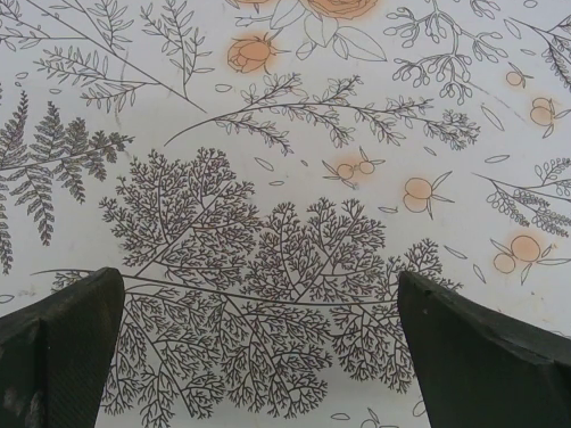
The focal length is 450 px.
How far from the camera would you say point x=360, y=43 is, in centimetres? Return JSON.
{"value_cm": 20.4}

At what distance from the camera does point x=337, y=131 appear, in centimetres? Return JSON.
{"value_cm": 19.1}

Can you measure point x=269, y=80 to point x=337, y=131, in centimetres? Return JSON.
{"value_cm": 3.8}

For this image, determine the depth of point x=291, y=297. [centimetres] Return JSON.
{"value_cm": 17.0}

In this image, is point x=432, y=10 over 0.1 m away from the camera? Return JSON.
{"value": true}

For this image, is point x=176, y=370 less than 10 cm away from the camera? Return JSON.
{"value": false}

